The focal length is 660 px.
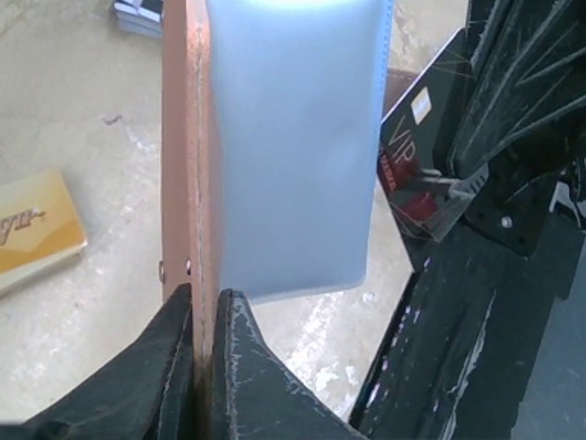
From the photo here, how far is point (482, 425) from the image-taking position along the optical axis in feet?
1.635

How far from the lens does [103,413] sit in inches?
3.05

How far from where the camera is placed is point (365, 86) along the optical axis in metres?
0.188

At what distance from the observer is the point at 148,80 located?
48.9cm

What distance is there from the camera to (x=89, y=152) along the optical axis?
46.0 centimetres

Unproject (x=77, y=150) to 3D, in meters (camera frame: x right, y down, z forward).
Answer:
(-0.155, -0.050, 0.457)

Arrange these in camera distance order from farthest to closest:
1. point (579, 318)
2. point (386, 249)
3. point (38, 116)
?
point (579, 318), point (386, 249), point (38, 116)

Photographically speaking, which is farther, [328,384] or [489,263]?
[489,263]

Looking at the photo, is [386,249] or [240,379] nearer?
[240,379]

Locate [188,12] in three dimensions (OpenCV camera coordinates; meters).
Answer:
(-0.021, -0.042, 0.129)

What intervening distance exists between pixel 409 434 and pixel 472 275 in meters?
0.134

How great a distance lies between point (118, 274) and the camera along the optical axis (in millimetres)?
446

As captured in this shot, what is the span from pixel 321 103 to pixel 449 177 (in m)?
0.083

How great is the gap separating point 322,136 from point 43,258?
27.6 cm

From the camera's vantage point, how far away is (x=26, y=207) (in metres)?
0.407

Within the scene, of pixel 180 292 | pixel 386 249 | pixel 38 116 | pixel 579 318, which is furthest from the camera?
pixel 579 318

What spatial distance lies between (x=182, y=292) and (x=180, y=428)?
0.047 meters

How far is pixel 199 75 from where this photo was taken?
0.421 ft

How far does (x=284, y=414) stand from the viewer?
79 mm

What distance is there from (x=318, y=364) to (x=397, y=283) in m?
0.091

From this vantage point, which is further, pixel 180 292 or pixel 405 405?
pixel 405 405

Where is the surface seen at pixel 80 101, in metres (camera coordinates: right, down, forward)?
(-0.156, -0.086, 0.467)

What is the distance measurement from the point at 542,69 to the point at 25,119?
35.0 cm
